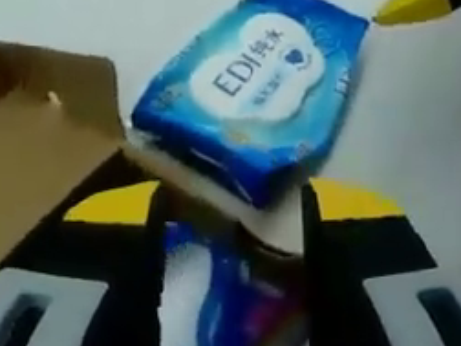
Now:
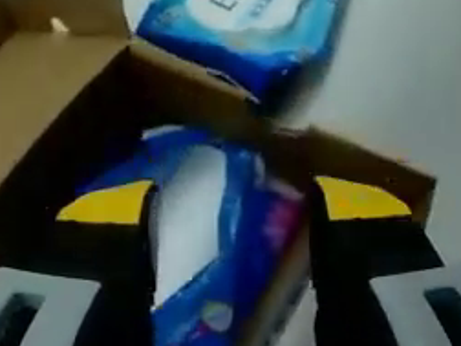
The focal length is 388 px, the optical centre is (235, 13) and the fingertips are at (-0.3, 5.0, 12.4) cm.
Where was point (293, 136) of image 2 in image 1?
[278, 258]
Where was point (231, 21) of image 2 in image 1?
[233, 107]
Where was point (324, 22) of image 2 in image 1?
[330, 115]
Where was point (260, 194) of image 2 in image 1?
[243, 295]
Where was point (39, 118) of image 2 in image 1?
[27, 209]
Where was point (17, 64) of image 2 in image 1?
[12, 127]
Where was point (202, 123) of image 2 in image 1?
[191, 221]
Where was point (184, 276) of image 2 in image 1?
out of view
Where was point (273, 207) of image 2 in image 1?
[254, 306]
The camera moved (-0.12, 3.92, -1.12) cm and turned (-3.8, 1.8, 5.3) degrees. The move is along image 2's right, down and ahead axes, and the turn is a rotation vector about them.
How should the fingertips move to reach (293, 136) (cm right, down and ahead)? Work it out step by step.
Same point in image 1: (278, 258)
Lens distortion: too large to triangulate
Estimated depth ≈ 15.6 cm
Right of the camera ≈ 2.4 cm
Down from the camera ≈ 5.2 cm
From the fingertips = (right, down, depth) − fingertips = (2.4, 5.2, 15.6) − (-0.3, 5.0, 12.4) = (2.7, 0.2, 3.2) cm
Would the fingertips close on that exact spot? no
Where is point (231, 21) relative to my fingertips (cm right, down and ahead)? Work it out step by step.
Same point in image 1: (233, 107)
Lens distortion: small
With the camera's turn undone = (233, 107) rotated by (3.8, -1.8, -5.3) degrees = (228, 81)
Shift in y = 81 − 21 = 60 px
Pixels from centre = 81 − 13 = 68 px
Depth = (focal length × move down − pixels from centre × move ahead) ÷ shift = (388 × 3.92 − 68 × (-1.12)) ÷ 60 = (1520.96 − (-76.16)) ÷ 60 = 1597.12 ÷ 60 = 26.6 cm
Right of the camera = (x − centre x) × depth ÷ focal length = (231 − 235) × 26.6 ÷ 388 = -0.3 cm
Down from the camera = (y − centre y) × depth ÷ focal length = (21 − 13) × 26.6 ÷ 388 = 0.5 cm
From the fingertips = (right, down, depth) − fingertips = (-0.3, 0.5, 26.6) − (-0.3, 5.0, 12.4) = (0.0, -4.5, 14.2) cm
Would the fingertips close on that exact spot? no
